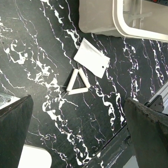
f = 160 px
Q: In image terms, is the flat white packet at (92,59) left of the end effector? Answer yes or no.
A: No.
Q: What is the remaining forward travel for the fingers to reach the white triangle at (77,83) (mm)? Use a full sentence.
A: The along-axis distance from the fingertips to the white triangle at (77,83) works out to 158 mm.
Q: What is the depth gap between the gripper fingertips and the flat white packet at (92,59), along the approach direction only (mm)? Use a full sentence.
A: In the gripper's forward direction, the gap from the tips to the flat white packet at (92,59) measures 211 mm.
